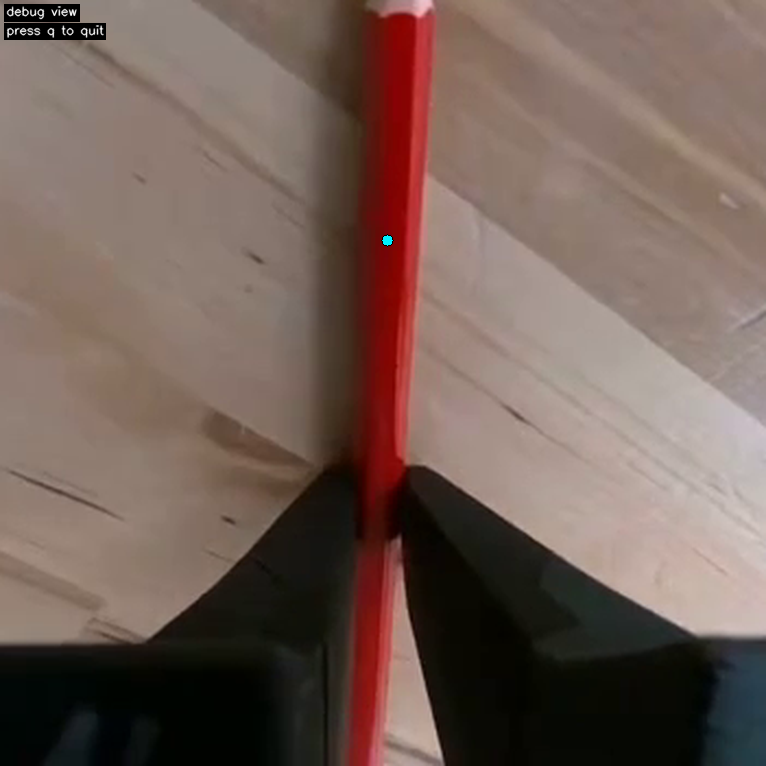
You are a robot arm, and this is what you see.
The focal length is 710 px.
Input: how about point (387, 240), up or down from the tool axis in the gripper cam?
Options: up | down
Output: up
